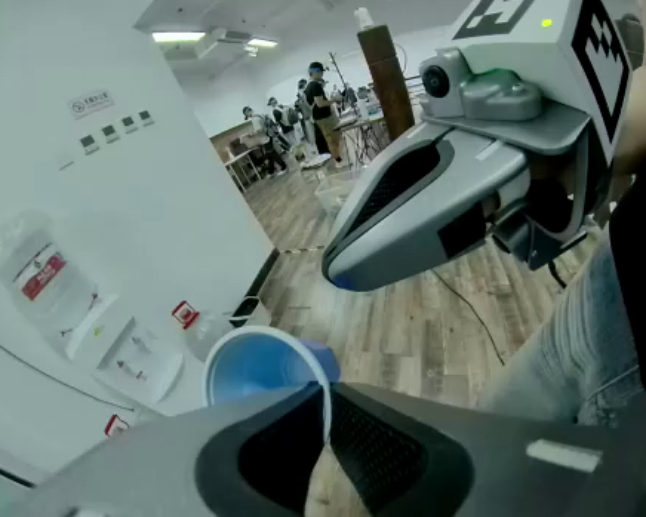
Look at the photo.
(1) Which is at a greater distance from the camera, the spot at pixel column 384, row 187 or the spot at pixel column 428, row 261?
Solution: the spot at pixel column 384, row 187
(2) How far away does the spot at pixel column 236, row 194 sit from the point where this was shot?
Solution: 1.712 m
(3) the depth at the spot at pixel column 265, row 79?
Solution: 4.601 m
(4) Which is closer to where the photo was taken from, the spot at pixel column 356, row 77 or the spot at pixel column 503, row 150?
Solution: the spot at pixel column 503, row 150
